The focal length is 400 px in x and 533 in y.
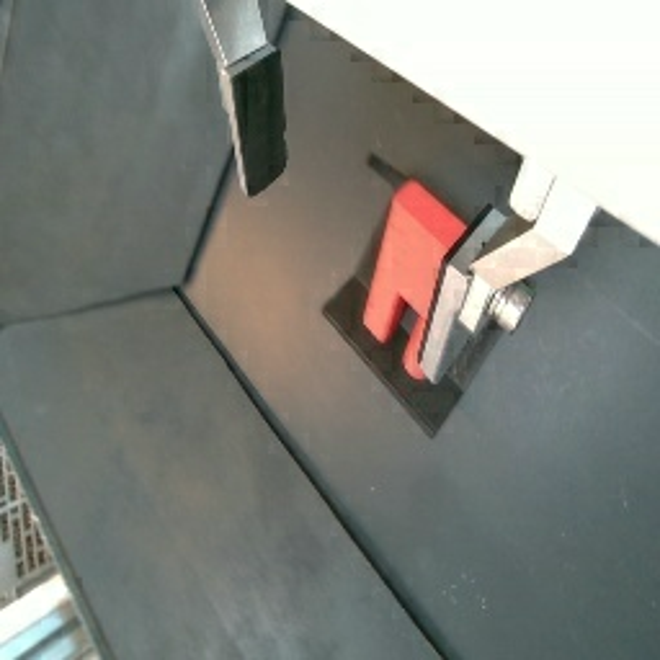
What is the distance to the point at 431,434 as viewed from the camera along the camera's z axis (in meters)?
0.302

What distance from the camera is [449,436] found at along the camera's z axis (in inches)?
13.09

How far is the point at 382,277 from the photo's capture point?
29.4 centimetres

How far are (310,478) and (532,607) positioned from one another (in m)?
0.205

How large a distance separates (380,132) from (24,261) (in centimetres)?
39.0

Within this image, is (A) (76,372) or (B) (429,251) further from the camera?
(A) (76,372)

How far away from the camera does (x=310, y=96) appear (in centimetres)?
37.4

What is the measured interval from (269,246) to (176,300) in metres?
0.138

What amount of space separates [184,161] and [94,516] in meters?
0.277

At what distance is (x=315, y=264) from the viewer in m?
0.384

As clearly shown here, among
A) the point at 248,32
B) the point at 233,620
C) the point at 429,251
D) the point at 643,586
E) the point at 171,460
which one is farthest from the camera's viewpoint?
the point at 171,460

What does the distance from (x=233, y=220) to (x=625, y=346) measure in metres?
0.354

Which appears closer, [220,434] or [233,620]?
[233,620]

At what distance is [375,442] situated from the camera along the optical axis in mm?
366

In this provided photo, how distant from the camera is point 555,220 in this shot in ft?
0.287

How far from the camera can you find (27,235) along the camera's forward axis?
42.3 cm

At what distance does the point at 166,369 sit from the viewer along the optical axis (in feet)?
1.434

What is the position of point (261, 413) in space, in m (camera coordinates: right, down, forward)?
(-0.065, 0.067, 0.429)

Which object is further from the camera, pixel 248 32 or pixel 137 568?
pixel 137 568

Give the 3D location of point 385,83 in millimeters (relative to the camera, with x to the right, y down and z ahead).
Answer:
(53, -156, 339)

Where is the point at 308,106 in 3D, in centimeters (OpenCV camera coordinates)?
(-1.3, -15.7, 37.6)

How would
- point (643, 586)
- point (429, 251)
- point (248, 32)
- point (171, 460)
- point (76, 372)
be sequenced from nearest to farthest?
point (248, 32) → point (429, 251) → point (643, 586) → point (171, 460) → point (76, 372)

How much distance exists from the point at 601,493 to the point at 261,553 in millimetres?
276
